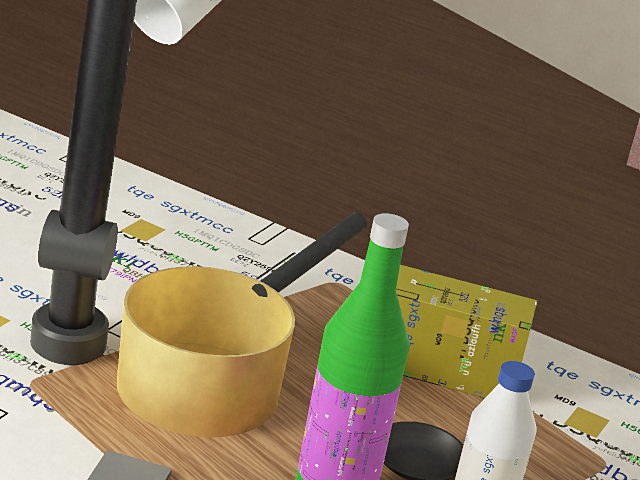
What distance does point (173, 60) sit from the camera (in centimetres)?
392.4

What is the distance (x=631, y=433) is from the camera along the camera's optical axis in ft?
5.32

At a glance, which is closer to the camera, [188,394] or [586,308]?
[188,394]

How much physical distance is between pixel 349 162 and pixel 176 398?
2.12 meters

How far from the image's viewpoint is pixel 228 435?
4.917 ft

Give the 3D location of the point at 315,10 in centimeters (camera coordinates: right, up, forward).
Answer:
(-1.3, 66.2, 443.2)

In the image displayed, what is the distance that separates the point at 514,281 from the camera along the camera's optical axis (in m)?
3.17

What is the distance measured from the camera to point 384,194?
3.43m

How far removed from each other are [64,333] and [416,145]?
2.23 metres

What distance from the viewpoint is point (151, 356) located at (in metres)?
1.46

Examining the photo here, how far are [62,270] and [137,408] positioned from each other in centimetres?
15.7

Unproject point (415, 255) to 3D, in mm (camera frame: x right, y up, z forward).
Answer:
(199, -32, 3200)

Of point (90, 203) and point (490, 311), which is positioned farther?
point (490, 311)

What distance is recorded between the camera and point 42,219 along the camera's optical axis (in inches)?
71.78

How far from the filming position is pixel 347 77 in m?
4.02

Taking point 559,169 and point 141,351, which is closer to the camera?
point 141,351

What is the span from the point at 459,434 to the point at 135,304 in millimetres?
355

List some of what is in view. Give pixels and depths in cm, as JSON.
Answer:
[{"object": "bowl", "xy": [422, 452], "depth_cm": 152.1}, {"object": "box", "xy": [461, 330], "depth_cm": 160.6}]
